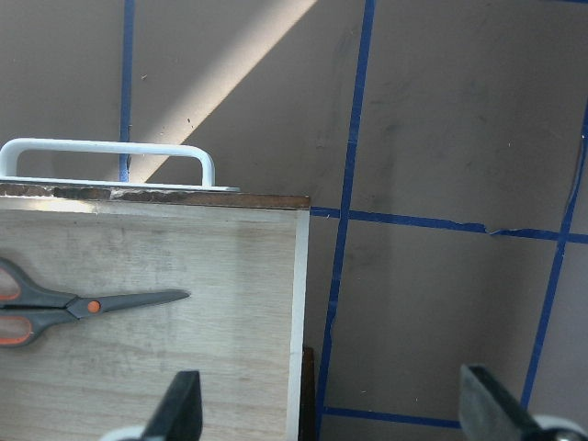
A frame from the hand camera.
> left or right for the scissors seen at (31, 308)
left
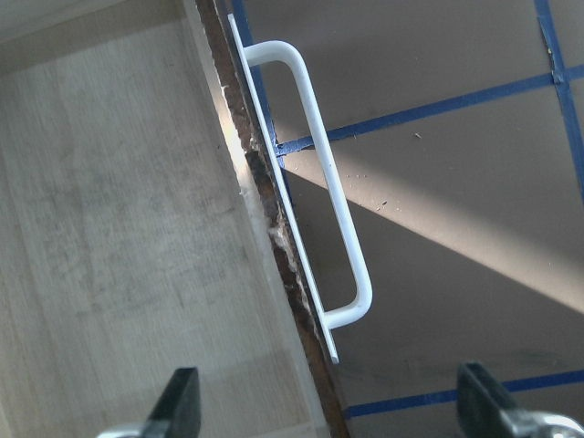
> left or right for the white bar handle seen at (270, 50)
left
